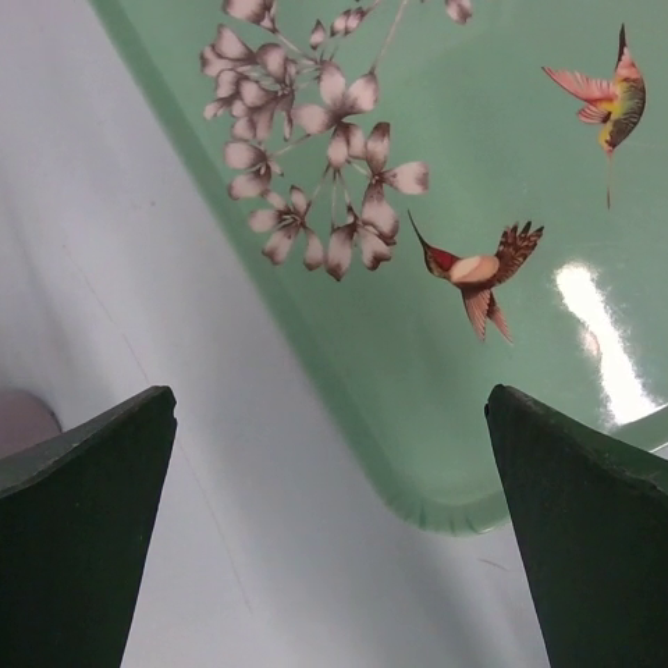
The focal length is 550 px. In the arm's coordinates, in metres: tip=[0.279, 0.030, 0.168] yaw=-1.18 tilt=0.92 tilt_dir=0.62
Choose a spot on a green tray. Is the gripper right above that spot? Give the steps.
Green tray: pixel (639, 306)
Where the gripper would land: (415, 368)
Offset right in the picture: about 0.108 m
Offset up in the picture: about 0.030 m
Picture right, in the arm's axes = (cos(yaw), sin(yaw)) = (cos(-1.18), sin(-1.18)) = (0.381, -0.925)
Picture up, in the arm's axes = (-sin(yaw), cos(yaw)) = (0.925, 0.381)
Move = offset right * picture right + offset up * picture up = 0.108 * (0.381, -0.925) + 0.030 * (0.925, 0.381) = (0.069, -0.088) m
Goal = tip + move = (0.279, 0.030) + (0.069, -0.088) = (0.348, -0.058) m
Distance to move = sqrt(0.069^2 + (-0.088)^2) = 0.112 m
Lined up (within 0.02 m)? 0.112 >= 0.02, so no
